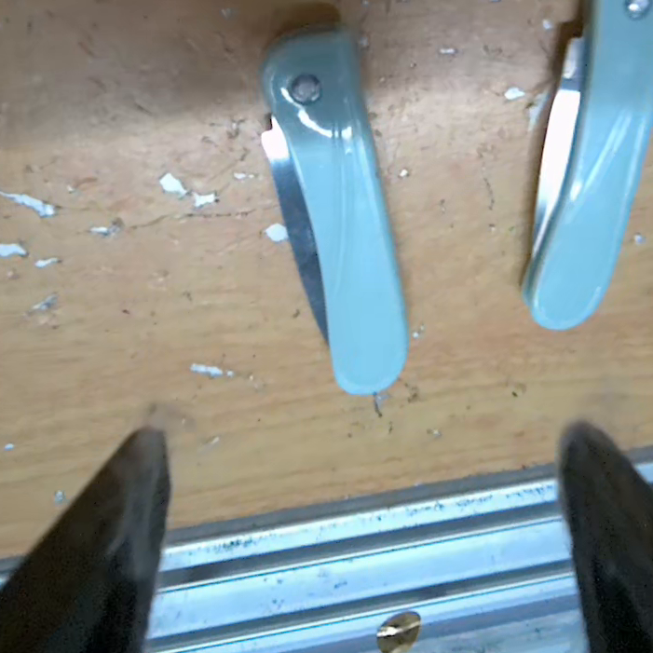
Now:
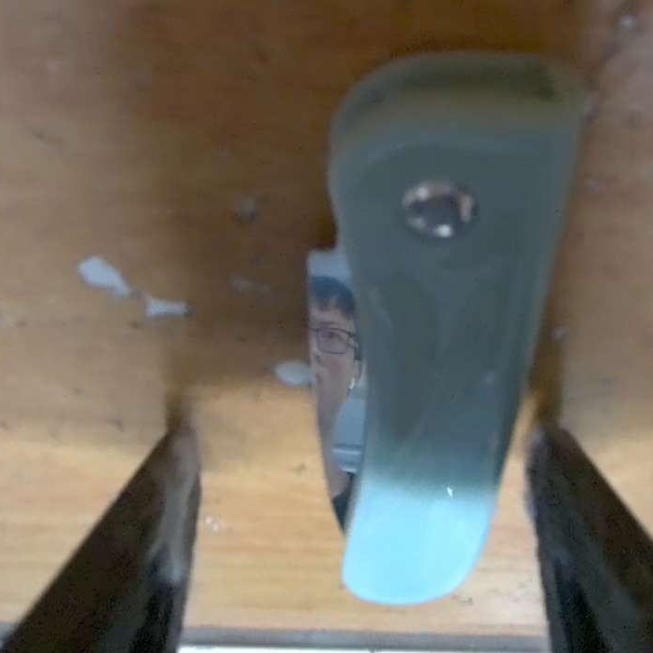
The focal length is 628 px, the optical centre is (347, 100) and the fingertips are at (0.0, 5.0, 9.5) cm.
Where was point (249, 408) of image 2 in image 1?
[257, 267]
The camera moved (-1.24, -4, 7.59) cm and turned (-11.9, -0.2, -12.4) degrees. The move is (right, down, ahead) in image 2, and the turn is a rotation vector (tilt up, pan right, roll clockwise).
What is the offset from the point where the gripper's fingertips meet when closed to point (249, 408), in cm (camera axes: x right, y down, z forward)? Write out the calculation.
Match in image 1: (257, 267)
Lens distortion: small
With the camera's turn undone = (257, 267) rotated by (11.9, 0.2, 12.4) degrees = (243, 112)
Parallax in y = 112 − 408 = -296 px
Pixels from centre = 112 − 100 = 12 px
Depth = (focal length × move down − pixels from centre × move ahead) ÷ parallax = (628 × (-4) − 12 × 7.59) ÷ (-296) = (-2512 − 91.08) ÷ (-296) = -2603.08 ÷ (-296) = 8.8 cm
Right of the camera ≈ -1.4 cm
Down from the camera ≈ 4.0 cm
Offset = (right, down, depth) − fingertips = (-1.4, 4.0, 8.8) − (0.0, 5.0, 9.5) = (-1.4, -1.0, -0.7) cm
Between the fingers? maybe
